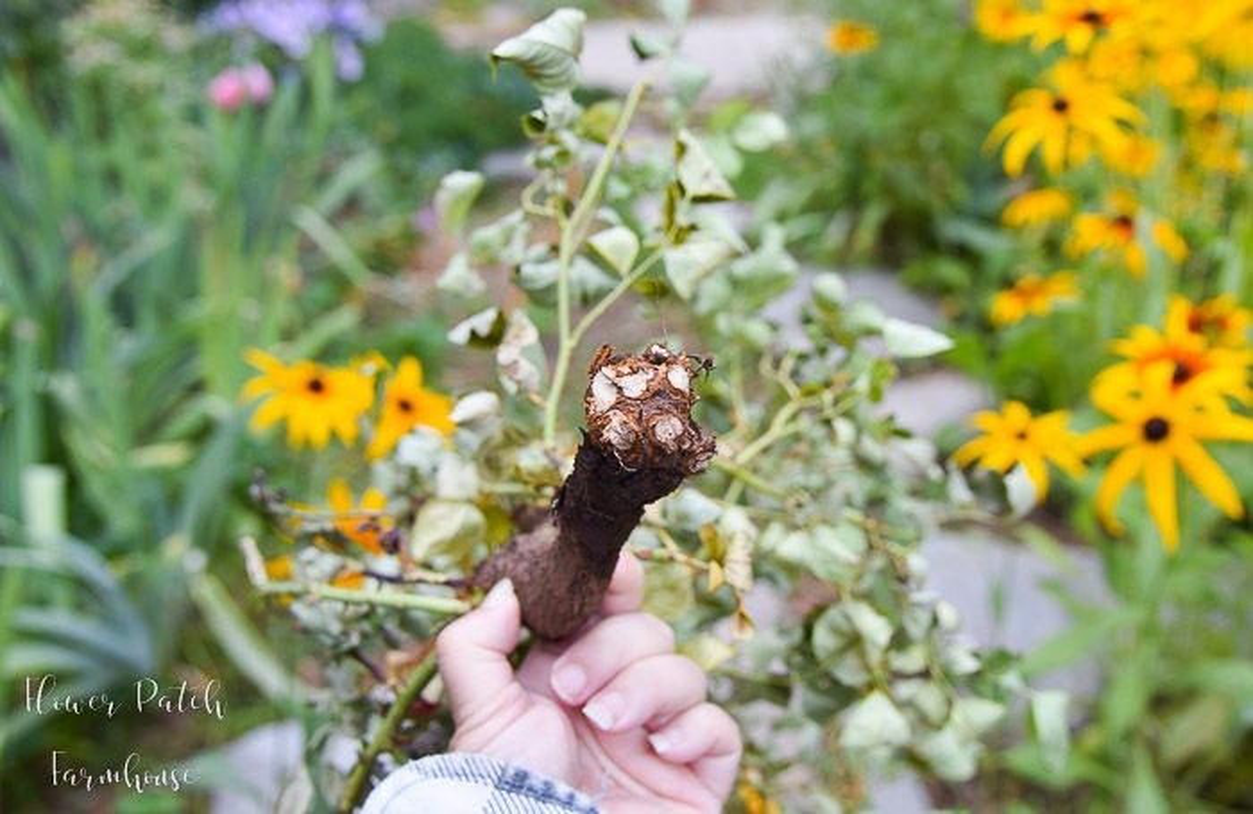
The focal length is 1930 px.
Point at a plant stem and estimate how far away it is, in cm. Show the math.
Pixel: (570, 253)
Edge pixels: (545, 442), (645, 77)
Span in the image = √((645 − 545)² + (442 − 77)²) = 378 px
Physical span ≈ 16.9 cm
Distance = focal length × physical span ÷ span in the image = 1930 × 16.9 ÷ 378 = 86.3 cm
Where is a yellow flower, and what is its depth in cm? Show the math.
Pixel: (1160, 446)
Edge pixels: (1144, 373), (1178, 544)
Span in the image = √((1178 − 1144)² + (544 − 373)²) = 174 px
Physical span ≈ 10.3 cm
Distance = focal length × physical span ÷ span in the image = 1930 × 10.3 ÷ 174 = 114.2 cm
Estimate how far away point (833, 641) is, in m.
0.87
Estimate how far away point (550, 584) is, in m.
0.77
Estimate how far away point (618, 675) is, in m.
0.78
